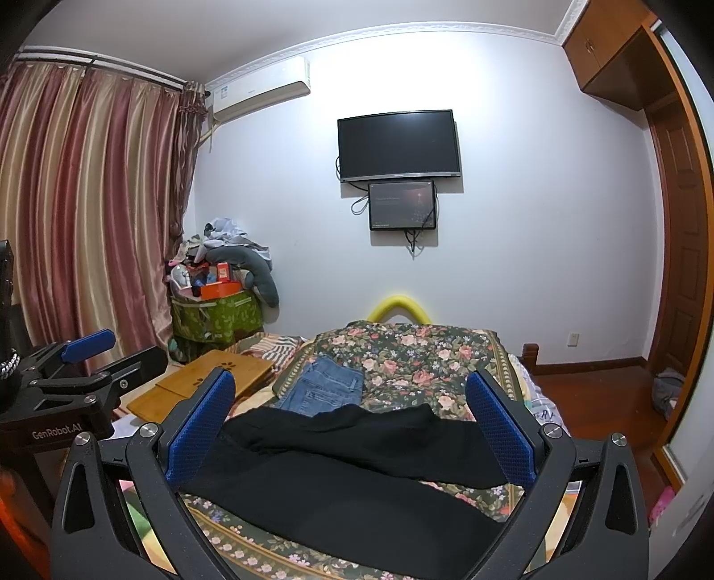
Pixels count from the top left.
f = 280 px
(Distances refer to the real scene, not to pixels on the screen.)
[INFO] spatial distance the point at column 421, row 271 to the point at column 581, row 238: 114cm
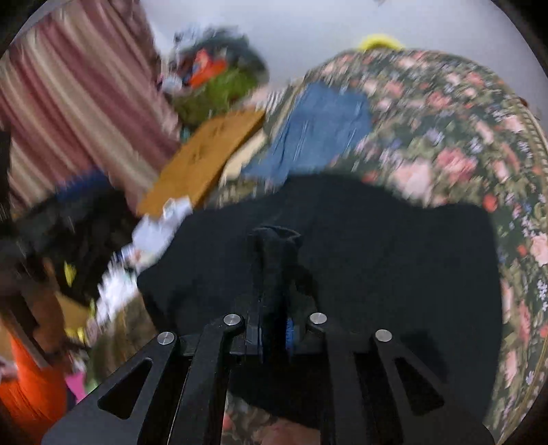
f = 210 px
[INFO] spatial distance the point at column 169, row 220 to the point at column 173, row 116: 150cm
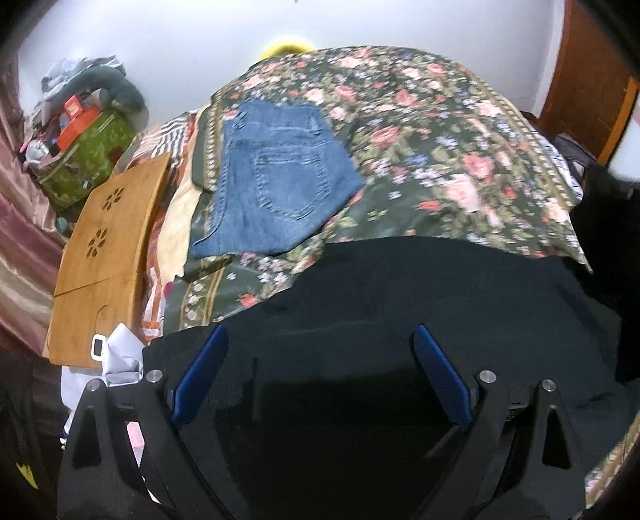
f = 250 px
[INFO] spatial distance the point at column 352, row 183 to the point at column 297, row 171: 12cm
